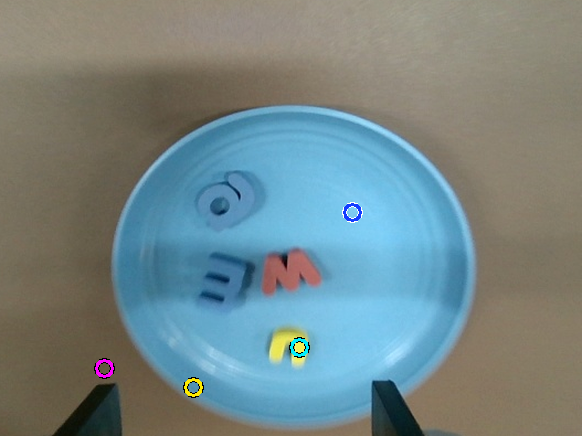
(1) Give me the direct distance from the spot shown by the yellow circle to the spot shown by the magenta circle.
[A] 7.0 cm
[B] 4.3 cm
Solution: A
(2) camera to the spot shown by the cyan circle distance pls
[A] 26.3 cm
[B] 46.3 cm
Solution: A
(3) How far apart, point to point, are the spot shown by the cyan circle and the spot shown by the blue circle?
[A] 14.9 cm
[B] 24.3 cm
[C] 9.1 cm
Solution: C
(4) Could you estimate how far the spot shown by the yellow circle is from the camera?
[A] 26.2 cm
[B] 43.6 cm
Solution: A
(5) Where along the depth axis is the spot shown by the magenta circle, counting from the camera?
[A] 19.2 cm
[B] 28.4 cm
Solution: B
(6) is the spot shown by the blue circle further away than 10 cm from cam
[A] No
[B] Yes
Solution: B
